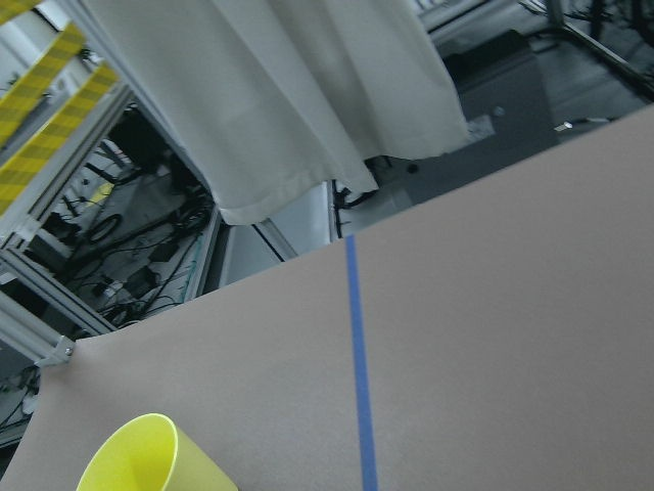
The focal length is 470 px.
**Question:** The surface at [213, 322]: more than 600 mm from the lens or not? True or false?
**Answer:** False

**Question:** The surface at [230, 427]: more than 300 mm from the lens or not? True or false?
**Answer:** True

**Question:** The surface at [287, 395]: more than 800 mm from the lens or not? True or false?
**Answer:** False

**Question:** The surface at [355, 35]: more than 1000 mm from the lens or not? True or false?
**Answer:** False

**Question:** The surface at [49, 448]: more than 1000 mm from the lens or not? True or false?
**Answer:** False

